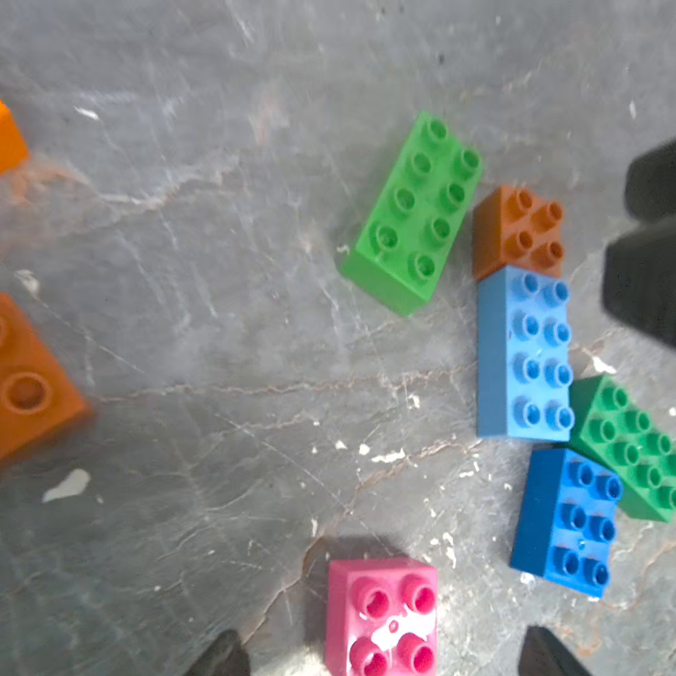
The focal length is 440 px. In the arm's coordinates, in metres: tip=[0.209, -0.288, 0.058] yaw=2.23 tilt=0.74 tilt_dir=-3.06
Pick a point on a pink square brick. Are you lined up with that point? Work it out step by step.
Pink square brick: pixel (383, 592)
Going straight down, the gripper lands at: (307, 579)
Error right in the image ≈ 0.017 m
Error up in the image ≈ -0.001 m
Image right, in the arm's axes = (cos(yaw), sin(yaw)) = (cos(2.23), sin(2.23)) = (-0.612, 0.790)
Image up, in the arm's axes = (-sin(yaw), cos(yaw)) = (-0.790, -0.612)
Move = error right × image right + error up × image up = 0.017 × (-0.612, 0.790) + (-0.001) × (-0.790, -0.612) = (-0.010, 0.014) m
Goal = tip + move = (0.209, -0.288) + (-0.010, 0.014) = (0.199, -0.274) m
Distance to move = √((-0.010)² + 0.014²) = 0.017 m
Lined up (within 0.02 m)? 0.017 < 0.02, so yes
